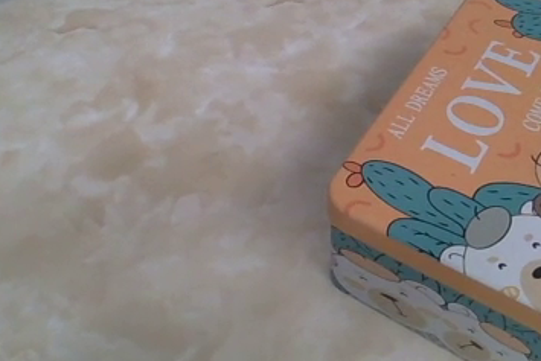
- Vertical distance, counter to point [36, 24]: 0 millimetres
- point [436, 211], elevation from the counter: 73 millimetres
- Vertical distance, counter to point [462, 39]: 73 millimetres
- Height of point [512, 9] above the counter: 73 millimetres
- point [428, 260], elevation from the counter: 69 millimetres
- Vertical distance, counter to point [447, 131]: 73 millimetres
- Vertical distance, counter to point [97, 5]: 0 millimetres
